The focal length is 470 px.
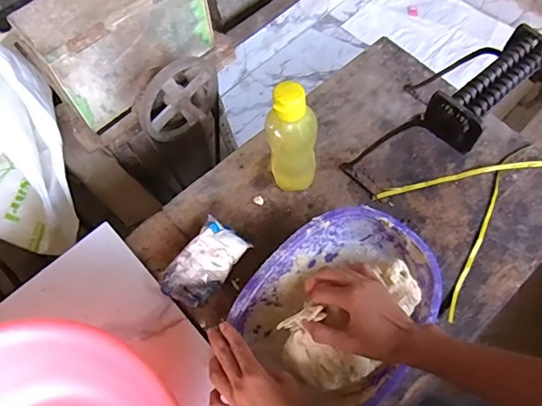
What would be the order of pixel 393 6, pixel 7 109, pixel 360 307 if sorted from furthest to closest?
pixel 393 6
pixel 7 109
pixel 360 307

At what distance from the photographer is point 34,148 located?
103.9 centimetres

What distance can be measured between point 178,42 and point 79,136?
0.982 feet

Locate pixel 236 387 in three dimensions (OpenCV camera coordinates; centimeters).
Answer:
(-3.8, 21.0, 54.0)

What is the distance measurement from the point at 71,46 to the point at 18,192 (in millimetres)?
375

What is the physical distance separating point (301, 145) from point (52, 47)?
1.653 feet

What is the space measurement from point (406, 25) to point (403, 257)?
1.690 m

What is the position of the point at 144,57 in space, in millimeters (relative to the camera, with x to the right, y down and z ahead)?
(-265, -308, 996)

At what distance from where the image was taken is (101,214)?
116.3 cm

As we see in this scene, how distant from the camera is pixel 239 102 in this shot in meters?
1.875

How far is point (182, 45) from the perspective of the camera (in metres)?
1.044

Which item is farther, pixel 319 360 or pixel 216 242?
pixel 216 242

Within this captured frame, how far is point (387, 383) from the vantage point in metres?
0.563

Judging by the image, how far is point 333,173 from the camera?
767 mm

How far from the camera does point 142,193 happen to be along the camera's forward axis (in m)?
1.045

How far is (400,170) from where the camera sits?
0.764m

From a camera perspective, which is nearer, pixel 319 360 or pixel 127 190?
pixel 319 360

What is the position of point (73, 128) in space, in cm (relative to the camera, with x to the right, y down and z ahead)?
(-43.2, -16.5, 104.8)

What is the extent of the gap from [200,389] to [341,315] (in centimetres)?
23.6

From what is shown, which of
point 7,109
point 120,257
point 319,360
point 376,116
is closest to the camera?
point 319,360

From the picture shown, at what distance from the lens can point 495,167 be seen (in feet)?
2.481

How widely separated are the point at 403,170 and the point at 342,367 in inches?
13.56

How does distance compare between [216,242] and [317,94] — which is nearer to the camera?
[216,242]
